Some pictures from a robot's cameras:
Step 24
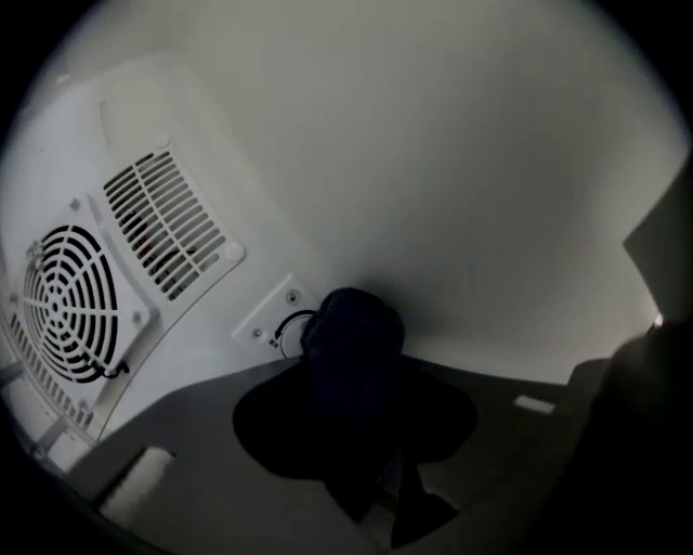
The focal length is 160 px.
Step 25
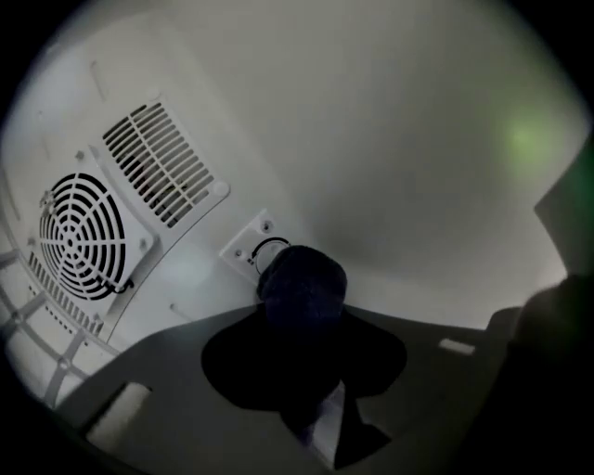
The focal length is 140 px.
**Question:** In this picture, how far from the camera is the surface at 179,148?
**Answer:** Approx. 7.1 cm

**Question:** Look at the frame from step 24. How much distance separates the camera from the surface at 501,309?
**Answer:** Approx. 5.1 cm

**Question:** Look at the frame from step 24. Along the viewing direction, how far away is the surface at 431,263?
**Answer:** Approx. 6.0 cm

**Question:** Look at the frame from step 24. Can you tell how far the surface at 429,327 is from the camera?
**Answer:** Approx. 8.0 cm

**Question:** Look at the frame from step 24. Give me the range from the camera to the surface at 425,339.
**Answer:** Approx. 8.6 cm

